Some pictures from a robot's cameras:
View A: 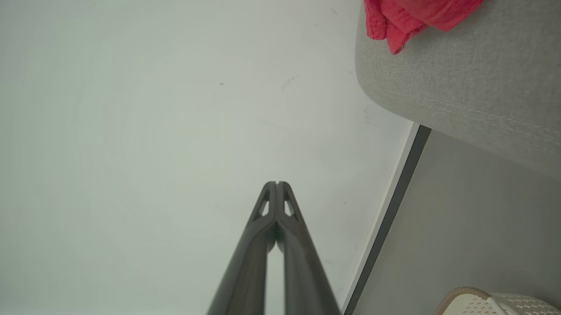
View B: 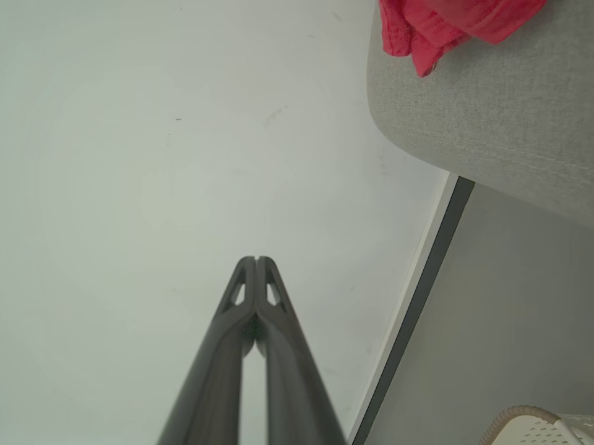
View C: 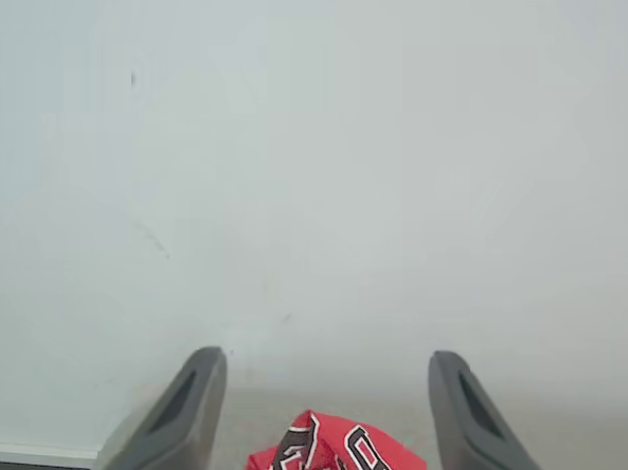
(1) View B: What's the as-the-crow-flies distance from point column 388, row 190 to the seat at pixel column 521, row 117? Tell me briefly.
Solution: About 44.0 centimetres.
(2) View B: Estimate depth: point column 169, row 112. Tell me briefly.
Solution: It's 51.0 centimetres away.
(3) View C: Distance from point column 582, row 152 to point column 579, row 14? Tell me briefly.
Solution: Roughly 13.1 centimetres in a straight line.
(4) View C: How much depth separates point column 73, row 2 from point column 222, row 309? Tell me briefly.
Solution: 14.1 centimetres more distance.
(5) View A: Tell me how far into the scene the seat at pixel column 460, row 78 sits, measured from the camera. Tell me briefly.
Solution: I'd say 17.4 centimetres.
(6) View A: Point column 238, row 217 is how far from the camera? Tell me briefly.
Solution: The depth is 69.9 centimetres.
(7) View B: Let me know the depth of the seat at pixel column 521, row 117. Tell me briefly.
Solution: About 19.7 centimetres from the camera.
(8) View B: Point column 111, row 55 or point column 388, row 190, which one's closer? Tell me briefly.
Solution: Point column 111, row 55, by the look of it.
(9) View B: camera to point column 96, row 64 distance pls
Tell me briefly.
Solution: The camera is 46.3 centimetres from point column 96, row 64.
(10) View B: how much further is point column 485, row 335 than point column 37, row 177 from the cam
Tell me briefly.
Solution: It's 9.6 centimetres farther away.
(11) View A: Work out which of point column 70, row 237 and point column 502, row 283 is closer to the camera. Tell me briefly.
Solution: Should be point column 502, row 283.
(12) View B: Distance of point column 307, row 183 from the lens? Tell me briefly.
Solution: Somewhere near 59.9 centimetres.
